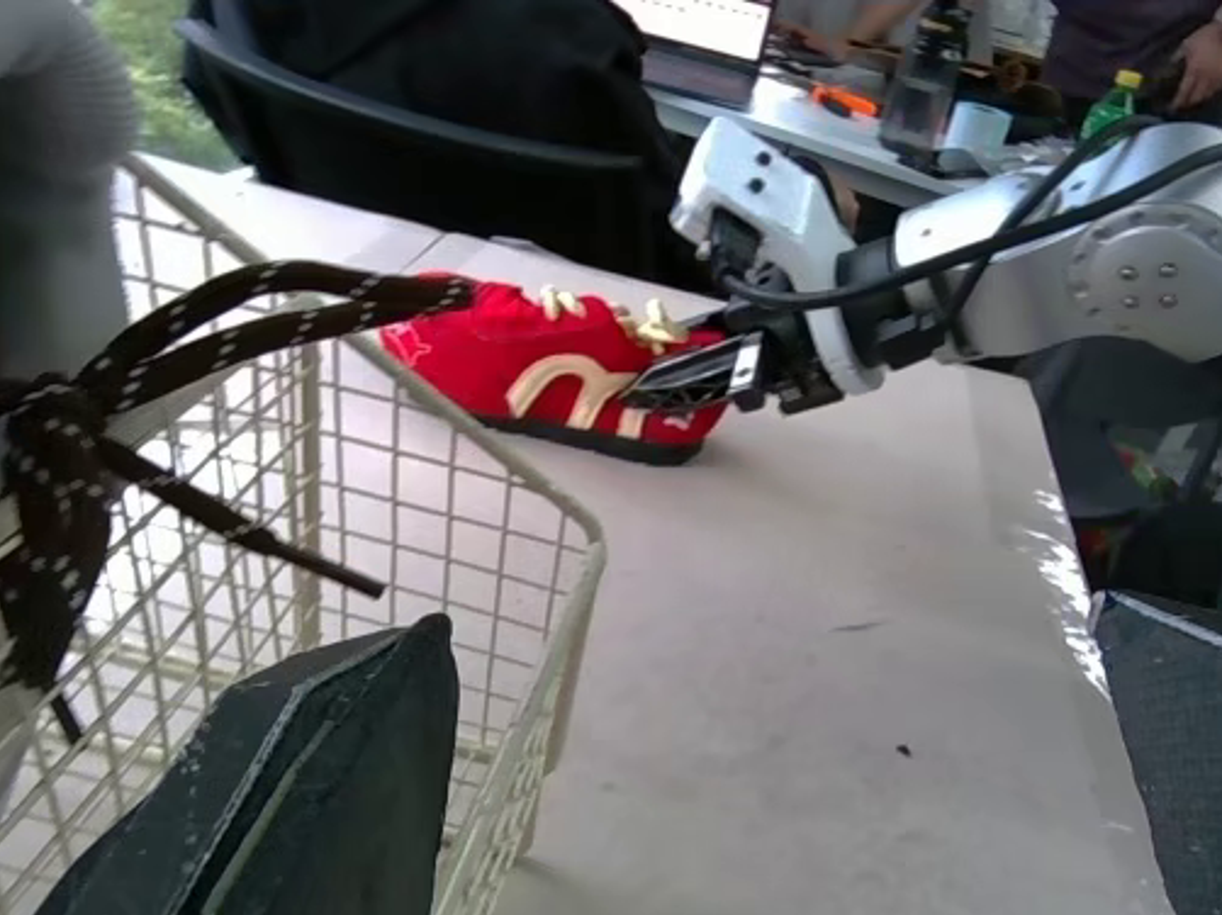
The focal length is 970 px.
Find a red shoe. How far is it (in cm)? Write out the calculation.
Position in the image: (539, 366)
Opposite edges: (537, 436), (568, 296)
Span in pixels = sqrt((568 - 537)^2 + (436 - 296)^2) = 143 px
Real span: about 6.5 cm
Depth = focal length * real span / span in pixels = 970 * 6.5 / 143 = 44.1 cm
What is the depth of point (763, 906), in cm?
27.4
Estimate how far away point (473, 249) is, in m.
0.61
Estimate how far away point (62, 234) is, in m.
0.14
